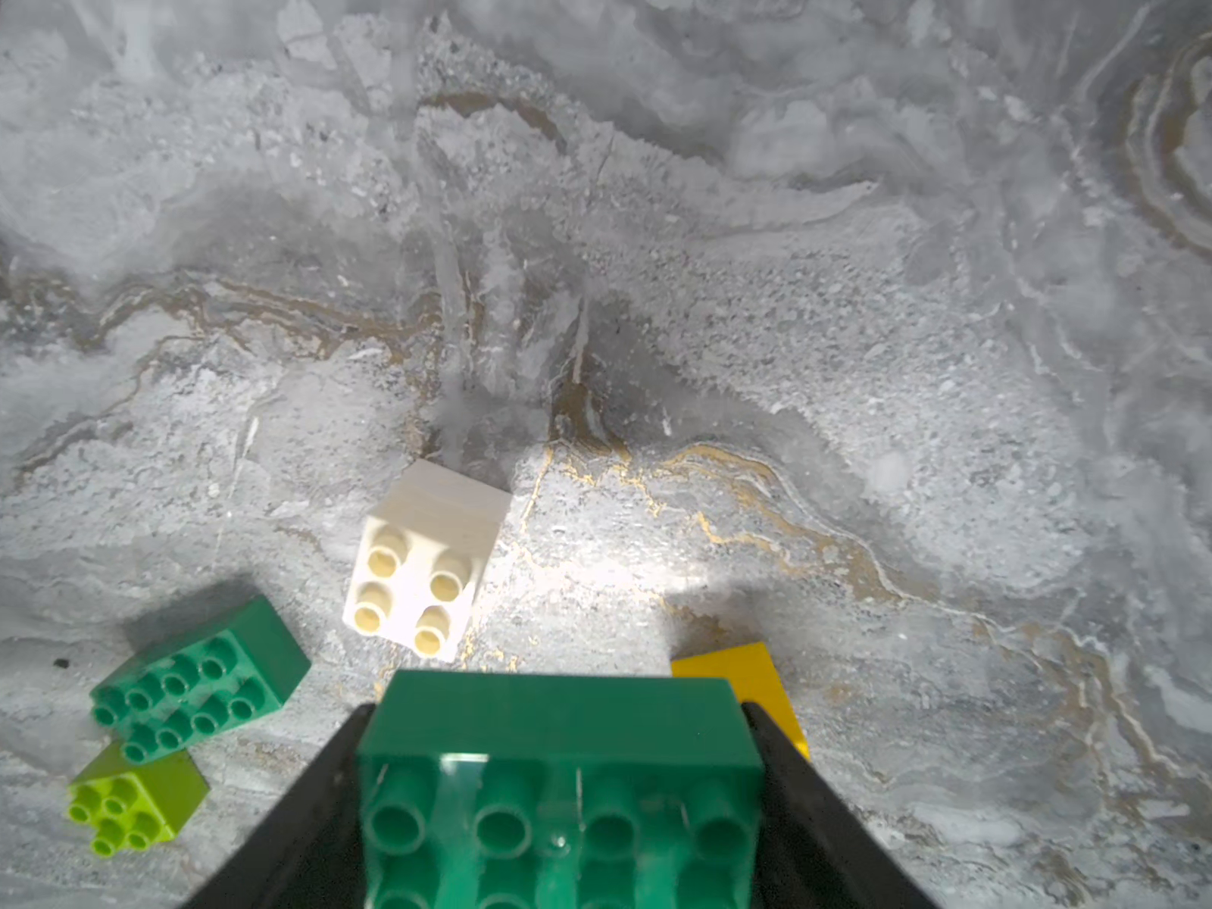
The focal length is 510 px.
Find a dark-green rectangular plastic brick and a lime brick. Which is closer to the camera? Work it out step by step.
Dark-green rectangular plastic brick: at (551, 790), depth ≈ 7.1 cm
Lime brick: at (137, 806), depth ≈ 18.6 cm
Comparison: 7.1 < 18.6
Answer: dark-green rectangular plastic brick
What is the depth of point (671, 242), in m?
0.137
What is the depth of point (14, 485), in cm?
17.3
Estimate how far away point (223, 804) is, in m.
0.208
